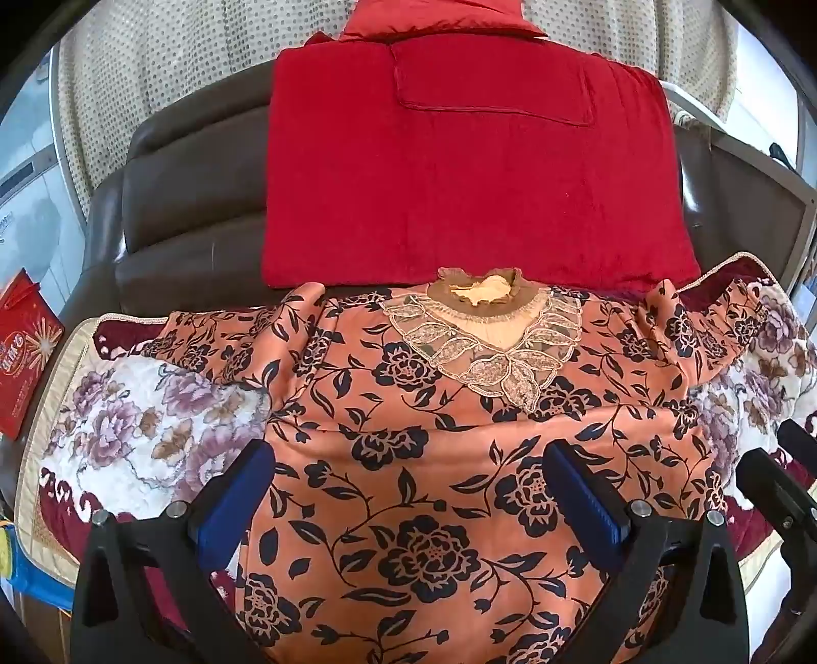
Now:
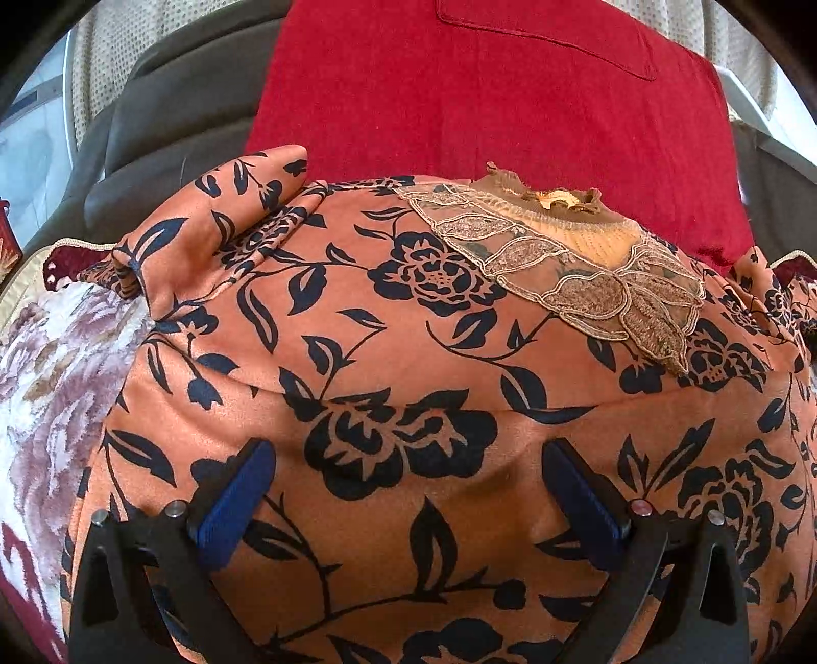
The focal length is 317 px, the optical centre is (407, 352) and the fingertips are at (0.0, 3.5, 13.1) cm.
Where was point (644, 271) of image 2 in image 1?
[527, 349]
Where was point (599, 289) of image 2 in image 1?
[493, 366]
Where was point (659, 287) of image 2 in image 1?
[534, 358]
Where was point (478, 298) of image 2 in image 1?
[427, 380]
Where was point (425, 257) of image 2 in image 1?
[400, 358]
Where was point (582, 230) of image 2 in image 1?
[494, 322]
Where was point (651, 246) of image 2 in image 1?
[543, 323]
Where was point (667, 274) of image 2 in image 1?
[543, 347]
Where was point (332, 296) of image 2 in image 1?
[355, 387]
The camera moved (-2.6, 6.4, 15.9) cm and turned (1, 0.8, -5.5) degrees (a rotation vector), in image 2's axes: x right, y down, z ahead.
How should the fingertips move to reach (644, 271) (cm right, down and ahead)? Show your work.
Same point in image 1: (527, 349)
Lens distortion: too large to triangulate
Depth ≈ 15.3 cm
Right of the camera ≈ 14.8 cm
Down from the camera ≈ -5.0 cm
From the fingertips = (right, down, depth) - fingertips = (14.8, -5.0, 15.3) - (0.0, 3.5, 13.1) = (14.8, -8.5, 2.2) cm
Between the fingers? no
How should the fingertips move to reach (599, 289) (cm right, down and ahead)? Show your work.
Same point in image 1: (493, 366)
Lens distortion: too large to triangulate
Depth ≈ 15.2 cm
Right of the camera ≈ 10.8 cm
Down from the camera ≈ -3.5 cm
From the fingertips = (right, down, depth) - fingertips = (10.8, -3.5, 15.2) - (0.0, 3.5, 13.1) = (10.8, -7.0, 2.1) cm
Between the fingers? no
